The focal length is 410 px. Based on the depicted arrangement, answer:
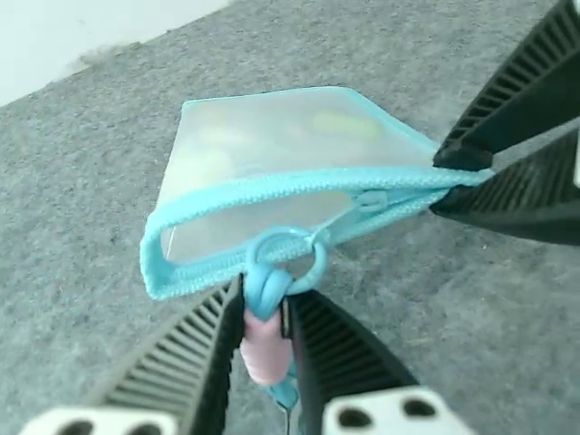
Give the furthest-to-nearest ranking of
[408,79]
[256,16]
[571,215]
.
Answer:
[256,16] → [408,79] → [571,215]

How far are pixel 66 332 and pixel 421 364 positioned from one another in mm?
177

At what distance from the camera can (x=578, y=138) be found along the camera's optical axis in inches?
4.26

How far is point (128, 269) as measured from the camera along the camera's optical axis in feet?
0.75

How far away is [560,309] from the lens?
0.18 metres

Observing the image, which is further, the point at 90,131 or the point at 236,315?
the point at 90,131

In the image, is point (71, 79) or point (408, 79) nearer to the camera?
point (408, 79)

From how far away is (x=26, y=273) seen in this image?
0.784 feet

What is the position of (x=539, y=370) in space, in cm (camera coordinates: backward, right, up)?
(-16.8, 10.2, -6.1)

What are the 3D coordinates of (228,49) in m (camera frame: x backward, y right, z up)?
(-0.321, -0.047, 0.135)

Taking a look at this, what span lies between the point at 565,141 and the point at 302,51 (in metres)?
0.23

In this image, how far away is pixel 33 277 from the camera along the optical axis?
236 mm

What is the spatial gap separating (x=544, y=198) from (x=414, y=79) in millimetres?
175

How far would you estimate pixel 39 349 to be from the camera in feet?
0.70

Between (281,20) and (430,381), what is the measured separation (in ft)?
0.93

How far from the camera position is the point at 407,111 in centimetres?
25.3

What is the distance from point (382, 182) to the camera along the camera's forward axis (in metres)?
0.14

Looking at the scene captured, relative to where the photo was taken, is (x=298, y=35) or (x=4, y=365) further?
(x=298, y=35)

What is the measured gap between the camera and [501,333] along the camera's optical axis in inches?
7.00

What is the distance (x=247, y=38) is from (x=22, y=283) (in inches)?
9.23

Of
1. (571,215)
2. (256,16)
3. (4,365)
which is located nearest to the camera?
(571,215)

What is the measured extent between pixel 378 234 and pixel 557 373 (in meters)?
0.10

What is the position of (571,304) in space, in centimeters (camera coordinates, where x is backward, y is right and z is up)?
(-17.8, 12.3, -3.6)
